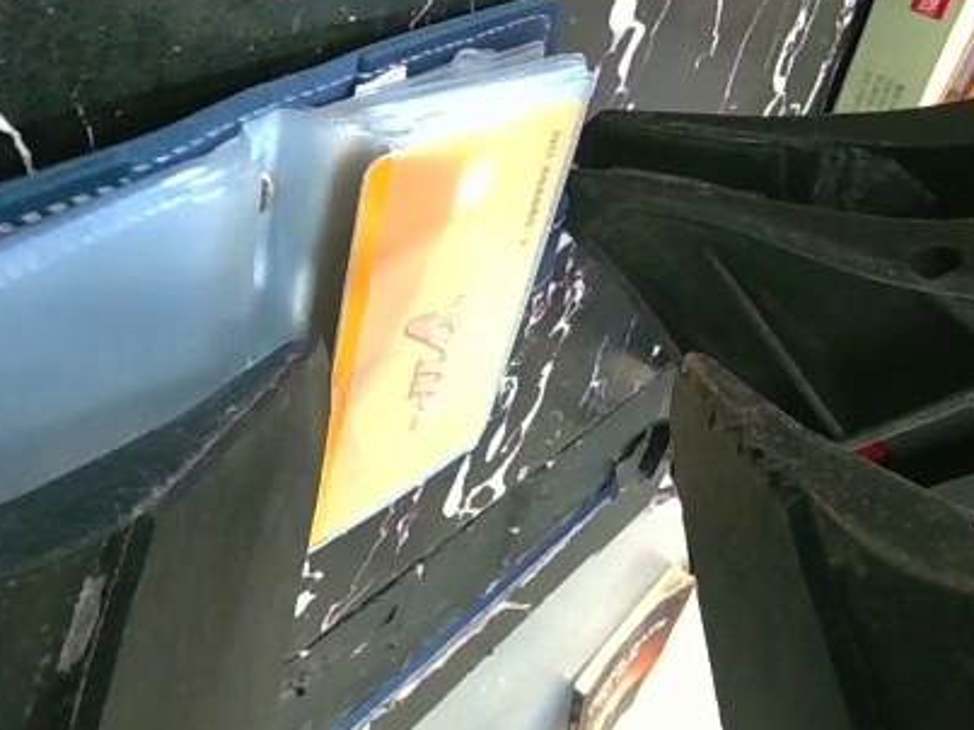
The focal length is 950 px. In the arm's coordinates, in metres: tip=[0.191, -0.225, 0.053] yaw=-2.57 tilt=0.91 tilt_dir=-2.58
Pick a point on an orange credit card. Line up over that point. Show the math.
Orange credit card: pixel (453, 226)
Going straight down, the gripper lands at: (401, 300)
Error right in the picture: about 0.013 m
Error up in the picture: about 0.007 m
Picture right, in the arm's axes = (cos(yaw), sin(yaw)) = (cos(-2.57), sin(-2.57)) = (-0.841, -0.541)
Picture up, in the arm's axes = (-sin(yaw), cos(yaw)) = (0.541, -0.841)
Move = error right * picture right + error up * picture up = 0.013 * (-0.841, -0.541) + 0.007 * (0.541, -0.841) = (-0.007, -0.013) m
Goal = tip + move = (0.191, -0.225) + (-0.007, -0.013) = (0.184, -0.238) m
Distance to move = sqrt((-0.007)^2 + (-0.013)^2) = 0.015 m
Lined up before the move (within 0.02 m)? 0.015 < 0.02, so yes
